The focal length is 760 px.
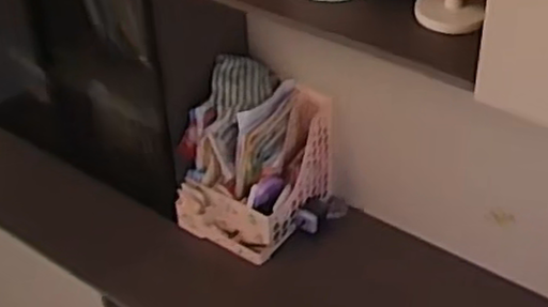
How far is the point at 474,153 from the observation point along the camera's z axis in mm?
1954

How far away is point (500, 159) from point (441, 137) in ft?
0.59

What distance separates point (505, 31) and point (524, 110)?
0.13 m

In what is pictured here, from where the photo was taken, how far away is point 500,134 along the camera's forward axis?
6.261 feet

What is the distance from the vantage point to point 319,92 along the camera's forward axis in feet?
5.88

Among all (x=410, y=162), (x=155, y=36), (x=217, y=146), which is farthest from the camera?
(x=410, y=162)

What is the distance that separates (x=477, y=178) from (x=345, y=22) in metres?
0.71

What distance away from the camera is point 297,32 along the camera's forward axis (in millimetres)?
1697

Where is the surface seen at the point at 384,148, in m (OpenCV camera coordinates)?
(0.280, -0.013, 1.920)

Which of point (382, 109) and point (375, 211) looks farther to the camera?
point (375, 211)

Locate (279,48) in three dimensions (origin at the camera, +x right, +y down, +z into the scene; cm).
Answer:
(1.4, -24.6, 178.6)

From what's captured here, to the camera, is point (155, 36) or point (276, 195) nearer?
point (155, 36)

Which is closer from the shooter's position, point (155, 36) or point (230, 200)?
point (155, 36)

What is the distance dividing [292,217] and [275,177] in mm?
117

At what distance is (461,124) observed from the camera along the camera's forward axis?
6.187ft

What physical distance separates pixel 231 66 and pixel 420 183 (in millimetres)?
620

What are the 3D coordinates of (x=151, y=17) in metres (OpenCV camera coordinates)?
(-0.245, -0.273, 1.552)

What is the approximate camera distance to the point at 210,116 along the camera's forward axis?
1.76 meters

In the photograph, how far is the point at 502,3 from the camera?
104.5 cm

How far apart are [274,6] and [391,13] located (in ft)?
0.80

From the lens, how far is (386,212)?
2077 mm

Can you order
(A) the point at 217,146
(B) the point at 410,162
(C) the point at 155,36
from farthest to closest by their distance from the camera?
1. (B) the point at 410,162
2. (A) the point at 217,146
3. (C) the point at 155,36

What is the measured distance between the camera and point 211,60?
5.745ft
